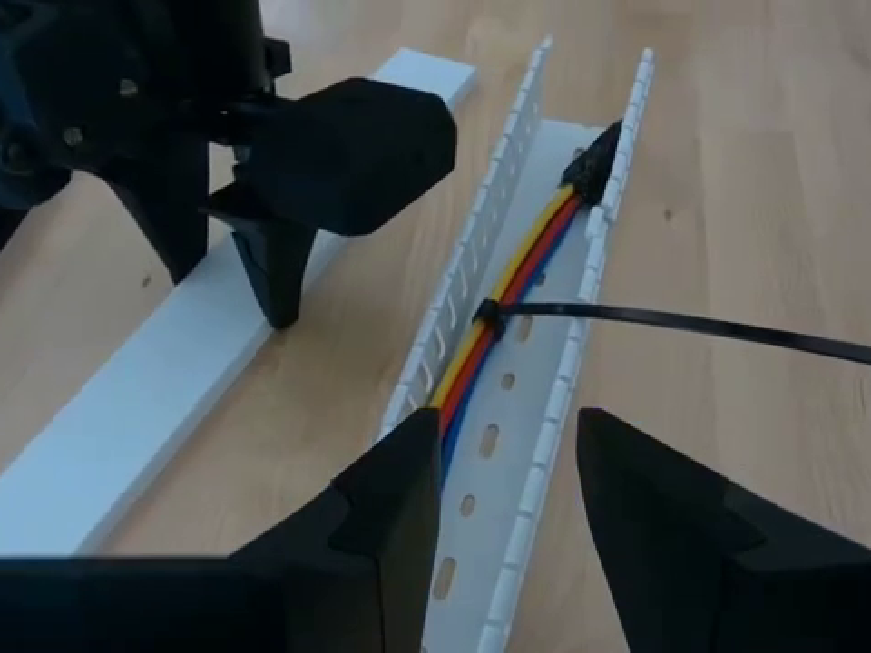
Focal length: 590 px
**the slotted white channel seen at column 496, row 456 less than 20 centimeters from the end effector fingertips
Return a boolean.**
True

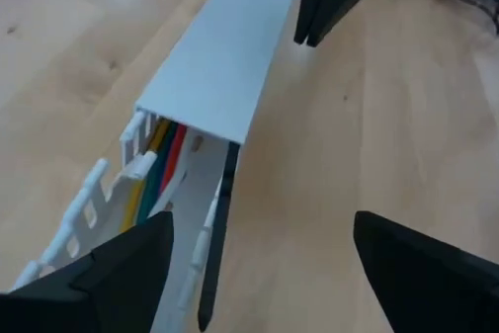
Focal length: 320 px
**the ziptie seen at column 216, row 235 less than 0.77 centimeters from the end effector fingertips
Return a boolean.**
False

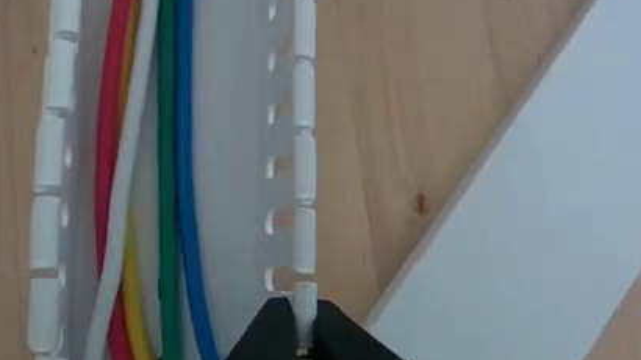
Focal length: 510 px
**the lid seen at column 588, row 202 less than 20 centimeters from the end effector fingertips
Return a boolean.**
True

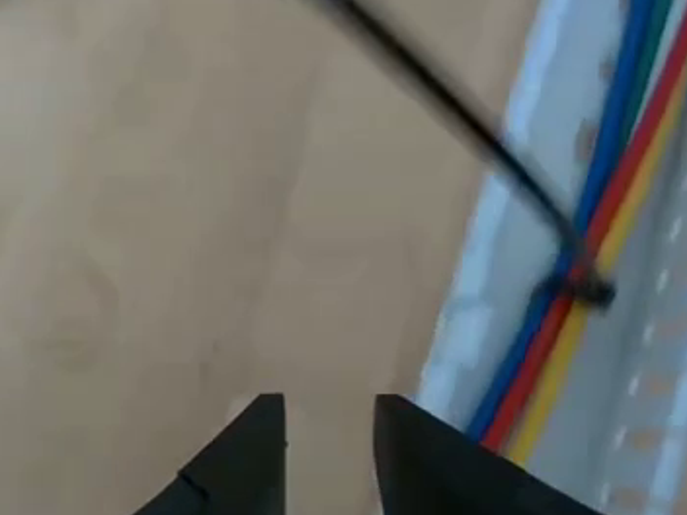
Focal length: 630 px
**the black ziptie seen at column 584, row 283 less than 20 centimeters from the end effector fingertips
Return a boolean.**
True

